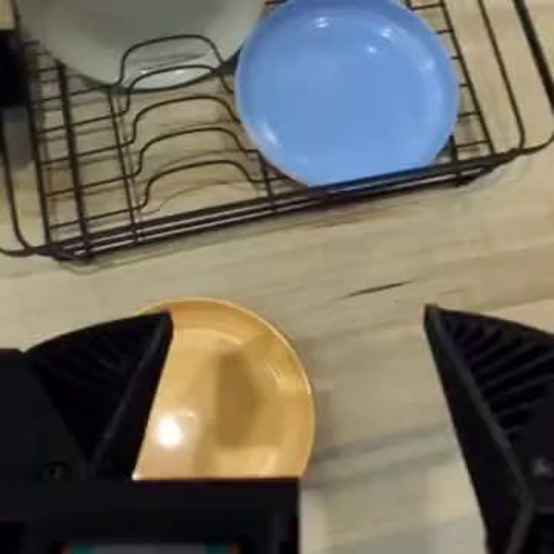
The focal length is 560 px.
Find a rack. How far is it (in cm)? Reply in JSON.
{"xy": [137, 171], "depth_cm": 45.7}
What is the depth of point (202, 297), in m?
0.420
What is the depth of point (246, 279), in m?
0.451
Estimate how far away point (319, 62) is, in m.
0.469
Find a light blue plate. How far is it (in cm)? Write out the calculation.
Location: (347, 82)
Endpoints: (236, 93), (457, 93)
Span in pixels = 457 − 236 = 221 px
Physical span ≈ 17.8 cm
Depth = focal length × physical span / span in pixels = 560 × 17.8 / 221 = 45.1 cm
